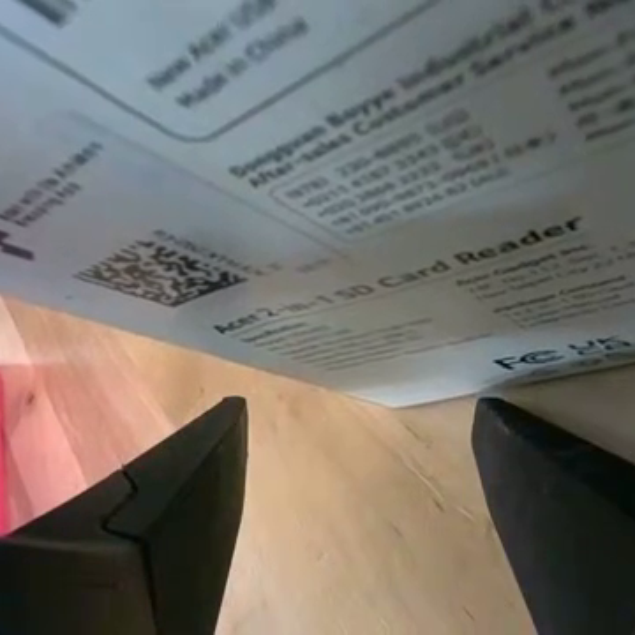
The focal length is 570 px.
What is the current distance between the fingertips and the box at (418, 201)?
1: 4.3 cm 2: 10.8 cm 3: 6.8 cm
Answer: 3
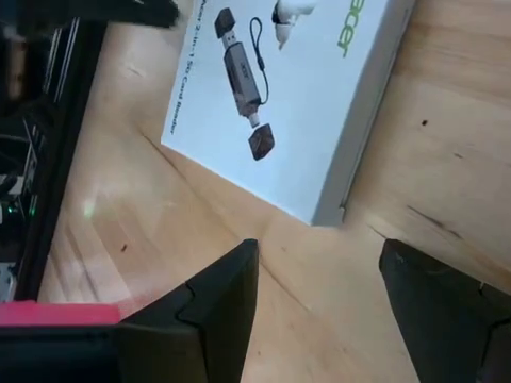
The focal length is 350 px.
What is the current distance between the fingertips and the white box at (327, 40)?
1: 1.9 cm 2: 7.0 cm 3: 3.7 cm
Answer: 2
